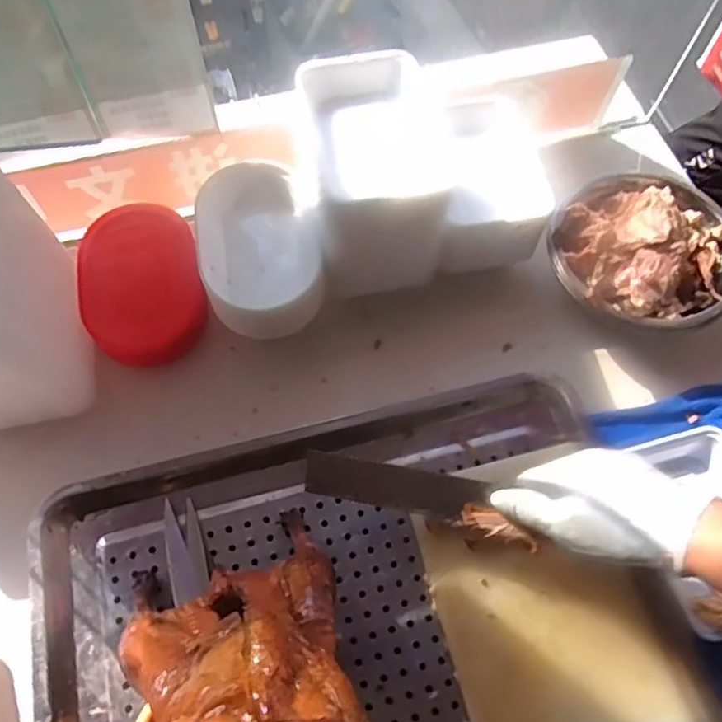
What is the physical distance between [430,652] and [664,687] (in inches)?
6.95

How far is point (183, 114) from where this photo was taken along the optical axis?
569mm

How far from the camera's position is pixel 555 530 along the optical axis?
1.335 feet

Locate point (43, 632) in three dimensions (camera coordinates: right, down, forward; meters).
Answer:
(-0.255, 0.218, 0.476)

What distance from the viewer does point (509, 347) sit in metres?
0.595

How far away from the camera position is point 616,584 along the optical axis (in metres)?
0.467

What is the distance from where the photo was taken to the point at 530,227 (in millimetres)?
579

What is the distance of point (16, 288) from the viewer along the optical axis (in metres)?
0.470

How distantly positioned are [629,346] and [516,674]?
0.314m

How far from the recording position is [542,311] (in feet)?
1.894

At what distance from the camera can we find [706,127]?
2.856 ft

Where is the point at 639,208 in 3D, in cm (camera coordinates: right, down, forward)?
(29.8, -16.3, 63.8)

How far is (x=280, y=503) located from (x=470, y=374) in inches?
9.01

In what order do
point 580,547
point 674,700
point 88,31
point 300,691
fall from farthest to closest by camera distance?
point 88,31, point 674,700, point 580,547, point 300,691

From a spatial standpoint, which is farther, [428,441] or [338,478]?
[428,441]

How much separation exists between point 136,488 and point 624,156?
0.728 metres

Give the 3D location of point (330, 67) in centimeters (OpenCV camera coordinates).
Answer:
(-2.7, -26.8, 54.6)

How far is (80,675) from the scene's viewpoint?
45.9cm

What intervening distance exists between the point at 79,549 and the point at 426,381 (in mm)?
356

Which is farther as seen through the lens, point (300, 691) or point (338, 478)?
point (338, 478)

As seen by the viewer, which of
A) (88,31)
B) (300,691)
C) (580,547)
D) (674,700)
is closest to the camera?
(300,691)

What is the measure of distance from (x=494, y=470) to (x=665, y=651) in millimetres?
202

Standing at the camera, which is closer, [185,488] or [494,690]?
[494,690]
